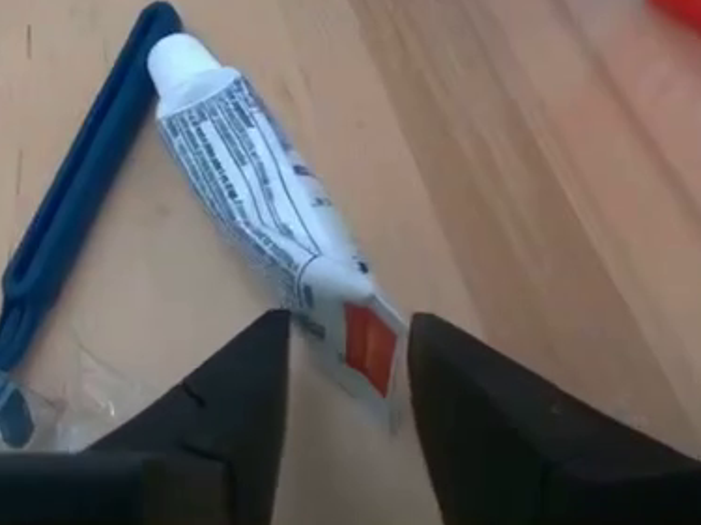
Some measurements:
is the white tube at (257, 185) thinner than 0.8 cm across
No

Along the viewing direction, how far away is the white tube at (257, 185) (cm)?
11.4 cm

